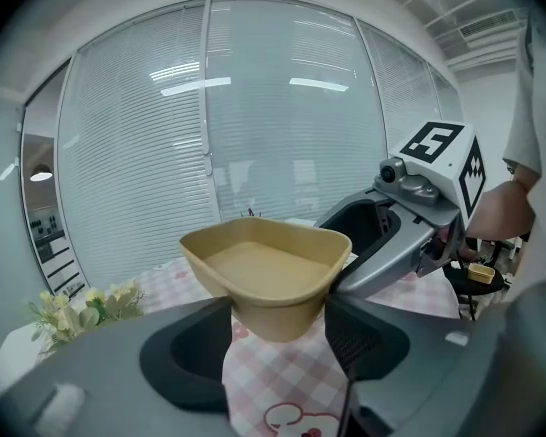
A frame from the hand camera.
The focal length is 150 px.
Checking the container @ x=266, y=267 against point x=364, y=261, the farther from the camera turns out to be the container @ x=266, y=267.
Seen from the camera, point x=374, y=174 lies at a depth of 33.1 inches.
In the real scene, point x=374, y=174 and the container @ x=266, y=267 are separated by 39.6 inches, point to point.
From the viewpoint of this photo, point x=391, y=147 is 32.2 inches away.
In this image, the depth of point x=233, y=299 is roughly 3.5 inches.
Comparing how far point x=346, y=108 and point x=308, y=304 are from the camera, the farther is point x=346, y=108.
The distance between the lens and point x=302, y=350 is 6.0 inches.
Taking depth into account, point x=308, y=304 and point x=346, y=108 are 40.6 inches apart.
